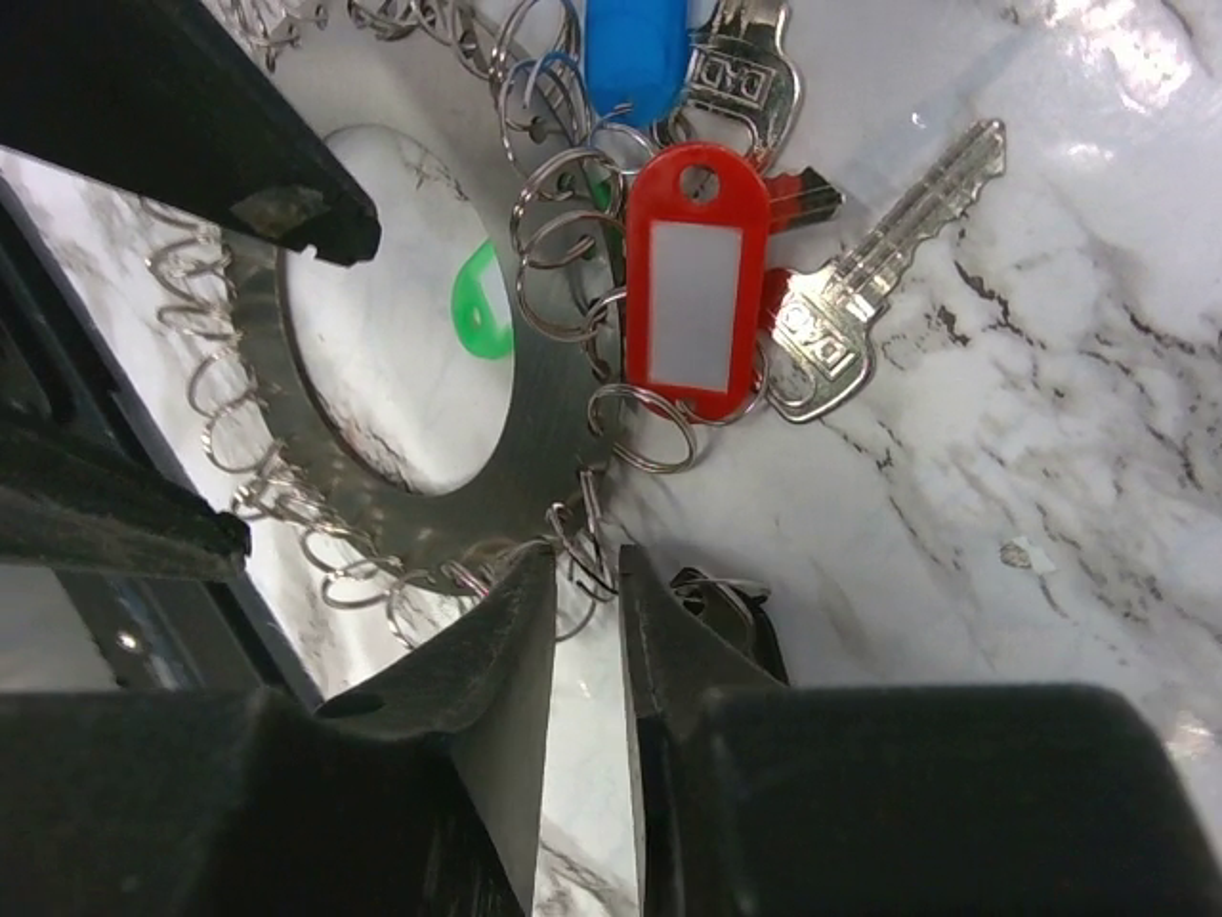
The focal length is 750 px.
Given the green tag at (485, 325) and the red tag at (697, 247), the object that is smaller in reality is the green tag.
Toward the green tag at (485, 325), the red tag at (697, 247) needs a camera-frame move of 41 mm left, 4 mm down and 46 mm forward.
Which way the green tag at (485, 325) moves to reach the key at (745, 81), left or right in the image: right.
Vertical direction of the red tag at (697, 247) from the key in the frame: down
